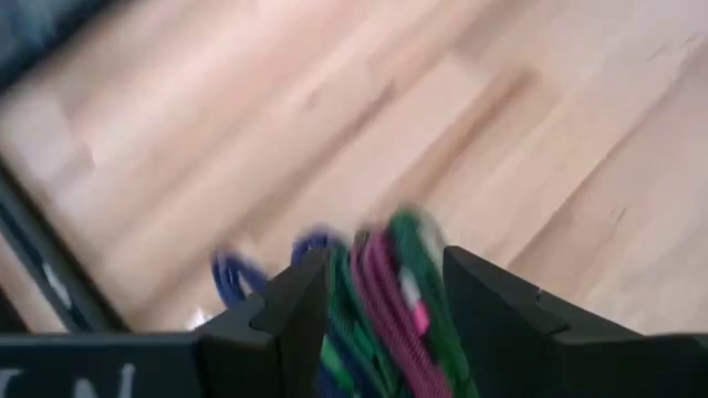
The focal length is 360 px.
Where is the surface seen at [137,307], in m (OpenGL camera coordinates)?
(-0.151, -0.073, -0.245)

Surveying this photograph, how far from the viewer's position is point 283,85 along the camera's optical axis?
0.275 meters

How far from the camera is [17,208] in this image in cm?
25.9

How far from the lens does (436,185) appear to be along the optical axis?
0.813ft

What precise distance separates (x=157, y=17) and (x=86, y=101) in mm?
91

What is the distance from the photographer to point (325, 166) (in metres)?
0.257

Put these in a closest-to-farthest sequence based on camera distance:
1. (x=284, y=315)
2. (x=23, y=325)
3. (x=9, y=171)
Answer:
1. (x=284, y=315)
2. (x=23, y=325)
3. (x=9, y=171)

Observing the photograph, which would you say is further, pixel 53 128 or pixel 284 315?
pixel 53 128

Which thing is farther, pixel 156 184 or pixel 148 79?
pixel 148 79

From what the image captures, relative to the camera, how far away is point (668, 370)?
3.8 cm

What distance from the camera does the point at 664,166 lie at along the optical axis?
0.784ft

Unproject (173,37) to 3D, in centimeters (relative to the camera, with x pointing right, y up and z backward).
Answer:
(-15.3, 13.7, -29.5)

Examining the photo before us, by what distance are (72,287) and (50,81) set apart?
7.06 inches

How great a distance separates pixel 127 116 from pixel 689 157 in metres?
0.409

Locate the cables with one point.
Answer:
(386, 299)

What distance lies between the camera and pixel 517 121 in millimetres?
254

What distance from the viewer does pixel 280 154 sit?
26.3cm

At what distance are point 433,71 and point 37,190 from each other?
1.036 feet
